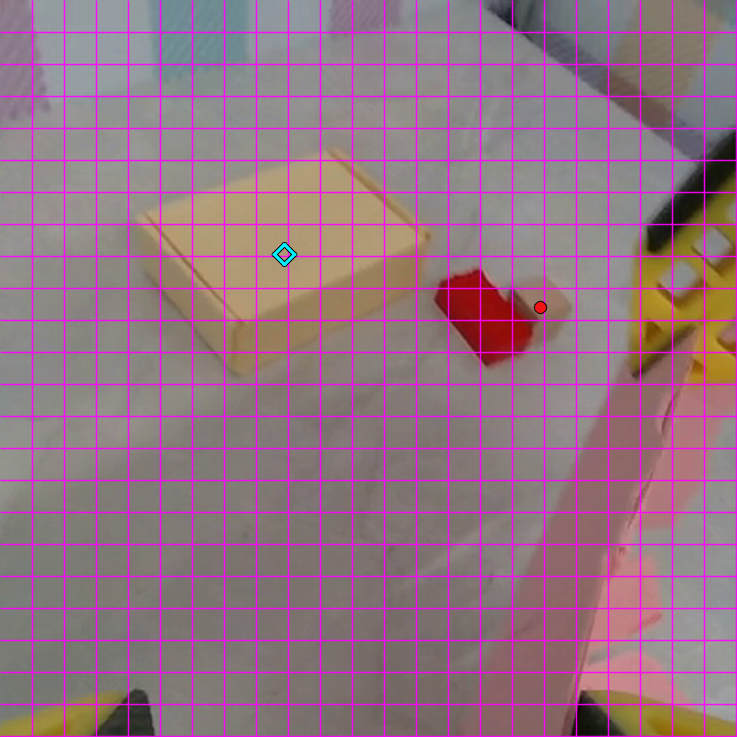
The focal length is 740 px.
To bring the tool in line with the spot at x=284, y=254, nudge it left.
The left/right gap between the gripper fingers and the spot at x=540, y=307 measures 12 centimeters right.
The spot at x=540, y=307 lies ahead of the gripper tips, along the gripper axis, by 39 centimeters.
